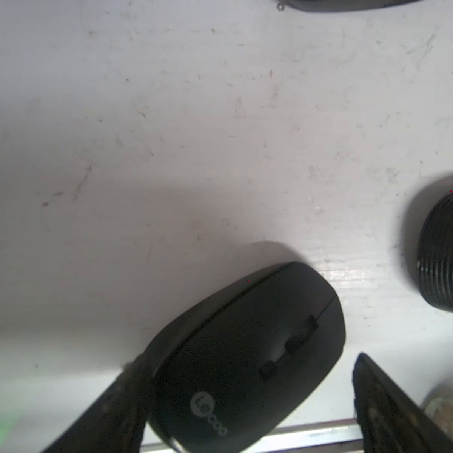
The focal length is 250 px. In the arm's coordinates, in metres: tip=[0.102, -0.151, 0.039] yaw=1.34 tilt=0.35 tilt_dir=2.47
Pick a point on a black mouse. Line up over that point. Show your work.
Black mouse: pixel (243, 356)
Spot straight below the gripper: (248, 352)
Error right in the image ≈ -0.002 m
Error up in the image ≈ 0.000 m
Image right, in the arm's axes = (cos(yaw), sin(yaw)) = (cos(1.34), sin(1.34)) = (0.229, 0.973)
Image up, in the arm's axes = (-sin(yaw), cos(yaw)) = (-0.973, 0.229)
Move = error right × image right + error up × image up = -0.002 × (0.229, 0.973) + 0.000 × (-0.973, 0.229) = (0.000, -0.002) m
Goal = tip + move = (0.102, -0.151) + (0.000, -0.002) = (0.102, -0.153) m
Distance to move = √(0.000² + (-0.002)²) = 0.002 m
Lined up to begin with (within 0.02 m)? 0.002 < 0.02, so yes
